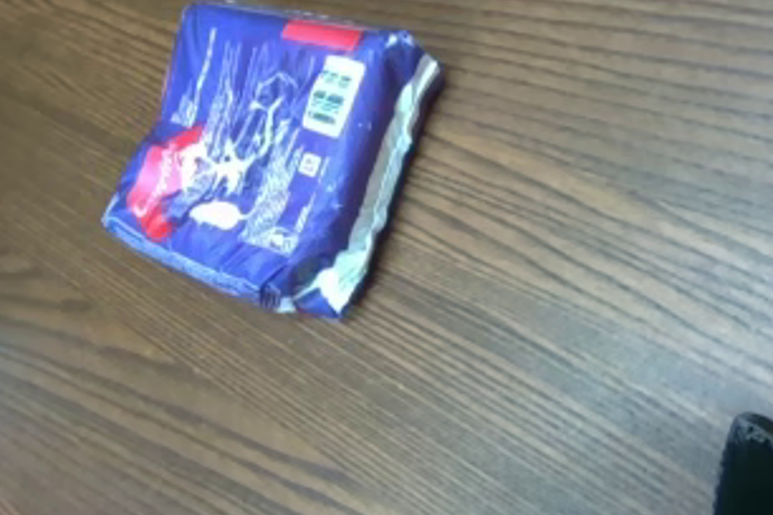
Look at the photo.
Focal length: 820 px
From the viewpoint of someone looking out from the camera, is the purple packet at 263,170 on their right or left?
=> left
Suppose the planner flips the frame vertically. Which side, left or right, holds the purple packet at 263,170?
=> left
